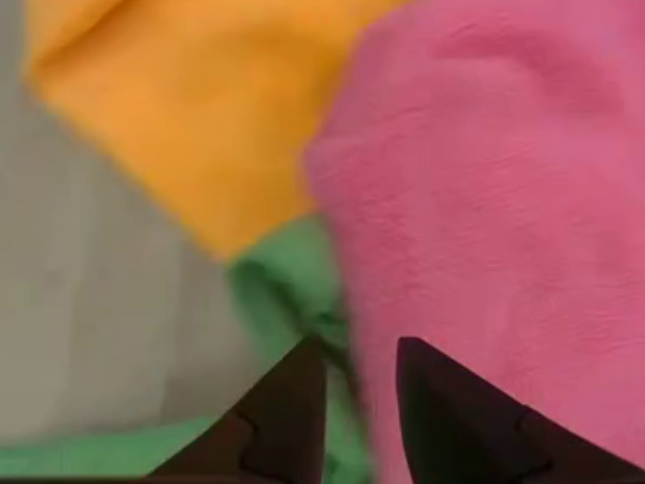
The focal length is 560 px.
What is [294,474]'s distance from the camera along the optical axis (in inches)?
2.44

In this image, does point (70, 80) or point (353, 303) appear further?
point (70, 80)

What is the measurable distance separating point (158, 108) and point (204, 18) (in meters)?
0.04

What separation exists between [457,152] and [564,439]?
10.5cm

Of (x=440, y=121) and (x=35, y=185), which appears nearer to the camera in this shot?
(x=440, y=121)

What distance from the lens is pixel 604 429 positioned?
6.36 inches

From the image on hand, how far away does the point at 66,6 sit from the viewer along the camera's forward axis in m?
0.25

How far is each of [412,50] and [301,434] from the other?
0.431 ft

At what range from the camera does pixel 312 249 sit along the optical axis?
0.579ft

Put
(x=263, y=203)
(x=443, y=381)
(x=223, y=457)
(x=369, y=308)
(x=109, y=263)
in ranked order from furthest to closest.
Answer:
(x=109, y=263)
(x=263, y=203)
(x=369, y=308)
(x=443, y=381)
(x=223, y=457)

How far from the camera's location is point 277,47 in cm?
22.1

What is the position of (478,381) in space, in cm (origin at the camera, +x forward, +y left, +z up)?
(8.5, -2.4, -2.1)

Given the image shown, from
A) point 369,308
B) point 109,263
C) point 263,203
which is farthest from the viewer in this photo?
point 109,263

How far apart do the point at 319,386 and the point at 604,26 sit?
0.524ft

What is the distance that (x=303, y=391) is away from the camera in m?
0.08

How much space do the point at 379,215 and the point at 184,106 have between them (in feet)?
0.39

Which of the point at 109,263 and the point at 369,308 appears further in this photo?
the point at 109,263

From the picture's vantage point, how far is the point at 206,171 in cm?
22.5

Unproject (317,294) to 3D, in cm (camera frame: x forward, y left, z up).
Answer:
(17.6, 0.2, -1.7)

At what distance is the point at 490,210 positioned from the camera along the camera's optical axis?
0.16 m

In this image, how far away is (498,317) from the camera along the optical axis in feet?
0.50

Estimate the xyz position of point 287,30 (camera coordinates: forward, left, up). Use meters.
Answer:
(0.218, 0.013, 0.081)

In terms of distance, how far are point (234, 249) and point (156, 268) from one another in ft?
0.14
